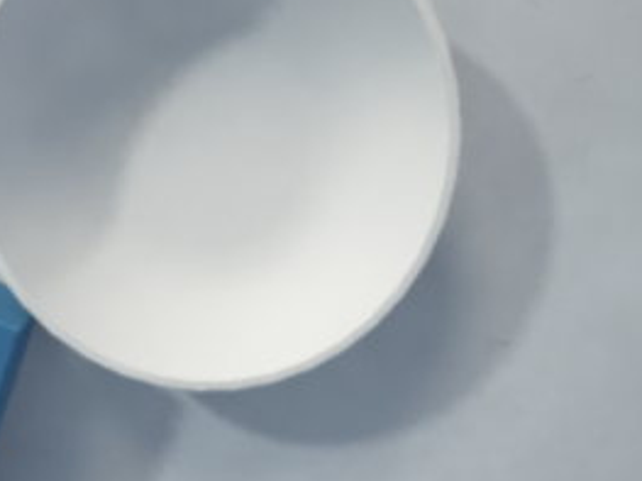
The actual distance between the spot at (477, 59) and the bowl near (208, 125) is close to 8 cm.
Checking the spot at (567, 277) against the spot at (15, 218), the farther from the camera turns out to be the spot at (567, 277).
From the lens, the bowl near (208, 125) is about 22 cm away.
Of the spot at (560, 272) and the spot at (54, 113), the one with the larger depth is the spot at (560, 272).
